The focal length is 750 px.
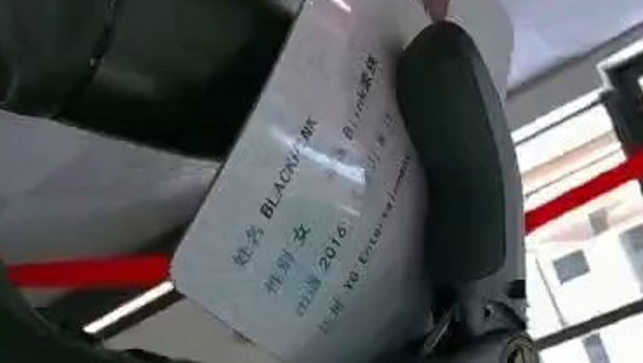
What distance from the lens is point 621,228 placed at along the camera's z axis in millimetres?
3481

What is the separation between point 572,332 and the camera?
3544 millimetres

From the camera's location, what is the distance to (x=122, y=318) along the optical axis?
3747mm

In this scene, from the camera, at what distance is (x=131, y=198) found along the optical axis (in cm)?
309.0

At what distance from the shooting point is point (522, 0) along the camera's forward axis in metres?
2.606

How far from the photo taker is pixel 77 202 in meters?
2.952

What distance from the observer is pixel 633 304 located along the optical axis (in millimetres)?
3385

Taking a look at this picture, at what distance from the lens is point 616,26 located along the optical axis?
3.103 m
